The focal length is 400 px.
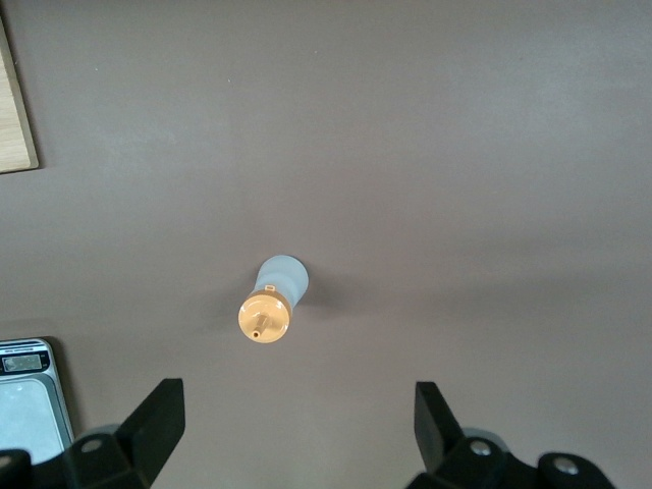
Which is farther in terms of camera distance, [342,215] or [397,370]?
[397,370]

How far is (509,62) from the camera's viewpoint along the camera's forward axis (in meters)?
0.50

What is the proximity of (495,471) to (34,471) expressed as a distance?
0.387ft

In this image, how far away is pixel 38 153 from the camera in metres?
0.54

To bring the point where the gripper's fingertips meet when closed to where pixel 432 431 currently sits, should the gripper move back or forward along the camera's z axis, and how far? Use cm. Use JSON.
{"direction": "back", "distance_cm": 4.2}

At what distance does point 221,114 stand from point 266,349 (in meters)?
0.34

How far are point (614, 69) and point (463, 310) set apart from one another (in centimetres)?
36.6

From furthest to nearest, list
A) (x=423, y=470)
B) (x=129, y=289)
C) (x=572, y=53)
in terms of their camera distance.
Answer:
(x=423, y=470) → (x=129, y=289) → (x=572, y=53)

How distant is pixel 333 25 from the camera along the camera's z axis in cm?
49.6

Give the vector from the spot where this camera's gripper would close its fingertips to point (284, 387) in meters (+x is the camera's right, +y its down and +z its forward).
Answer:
(-0.055, 0.153, 0.427)

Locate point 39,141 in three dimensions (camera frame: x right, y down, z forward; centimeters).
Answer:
(-39.6, -14.4, 53.4)

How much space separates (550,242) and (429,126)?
0.23m

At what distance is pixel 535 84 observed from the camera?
50.3 cm

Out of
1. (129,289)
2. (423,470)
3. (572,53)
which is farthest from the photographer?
(423,470)

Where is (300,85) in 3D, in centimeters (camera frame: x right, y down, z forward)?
(-3.7, -20.9, 51.1)

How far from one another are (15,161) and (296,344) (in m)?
0.46

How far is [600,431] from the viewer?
1.936 ft

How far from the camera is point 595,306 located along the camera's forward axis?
1.820 ft

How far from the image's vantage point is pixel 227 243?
1.814 ft

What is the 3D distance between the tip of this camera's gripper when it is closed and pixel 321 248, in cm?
39.0

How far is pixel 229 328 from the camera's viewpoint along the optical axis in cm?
57.6

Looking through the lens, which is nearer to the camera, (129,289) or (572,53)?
(572,53)

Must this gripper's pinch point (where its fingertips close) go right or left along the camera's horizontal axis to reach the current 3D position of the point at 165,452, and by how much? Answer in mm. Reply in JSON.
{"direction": "left", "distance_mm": 44}

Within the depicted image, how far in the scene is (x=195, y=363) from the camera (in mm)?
588

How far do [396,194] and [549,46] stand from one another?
265mm

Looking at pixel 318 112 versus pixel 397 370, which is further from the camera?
pixel 397 370

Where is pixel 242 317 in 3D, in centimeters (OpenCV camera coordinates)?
(-8.8, 7.4, 40.8)
